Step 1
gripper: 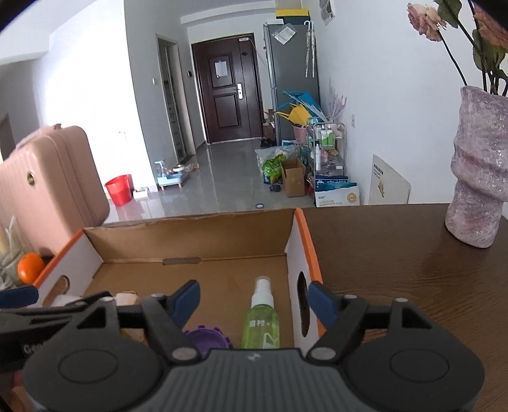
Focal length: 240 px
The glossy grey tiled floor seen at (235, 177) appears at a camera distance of 280.1 centimetres.
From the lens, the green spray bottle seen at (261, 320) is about 19.9 centimetres away.
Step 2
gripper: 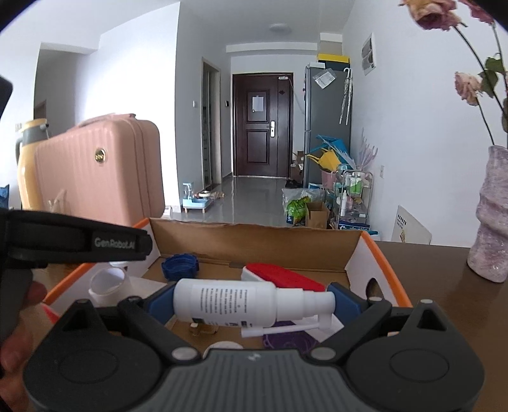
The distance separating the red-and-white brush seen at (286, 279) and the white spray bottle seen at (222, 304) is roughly 13.9 centimetres.
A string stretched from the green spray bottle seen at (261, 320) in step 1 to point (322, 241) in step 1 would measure 17.5 centimetres.
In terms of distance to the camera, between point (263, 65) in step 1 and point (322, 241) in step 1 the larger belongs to point (263, 65) in step 1.
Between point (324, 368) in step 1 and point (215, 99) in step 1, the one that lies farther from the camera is point (215, 99) in step 1.
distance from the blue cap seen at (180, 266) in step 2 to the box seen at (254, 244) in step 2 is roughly 11.2 centimetres
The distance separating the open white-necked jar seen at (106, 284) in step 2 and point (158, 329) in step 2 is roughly 18.3 centimetres.
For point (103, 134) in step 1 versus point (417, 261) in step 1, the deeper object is point (103, 134) in step 1.
